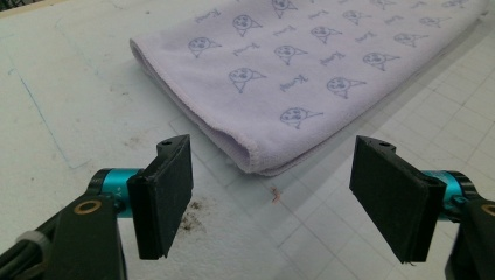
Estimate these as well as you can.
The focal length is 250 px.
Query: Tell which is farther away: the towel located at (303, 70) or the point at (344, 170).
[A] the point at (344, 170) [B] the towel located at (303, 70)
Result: [B]
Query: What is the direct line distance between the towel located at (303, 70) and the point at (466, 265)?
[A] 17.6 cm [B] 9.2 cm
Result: [A]
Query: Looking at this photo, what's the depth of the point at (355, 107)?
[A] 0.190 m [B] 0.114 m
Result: [A]
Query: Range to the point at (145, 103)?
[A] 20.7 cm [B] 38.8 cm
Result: [A]
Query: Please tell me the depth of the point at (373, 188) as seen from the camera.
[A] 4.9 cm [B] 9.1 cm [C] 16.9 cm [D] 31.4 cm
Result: [B]
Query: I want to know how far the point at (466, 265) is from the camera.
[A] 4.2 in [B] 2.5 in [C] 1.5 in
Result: [B]
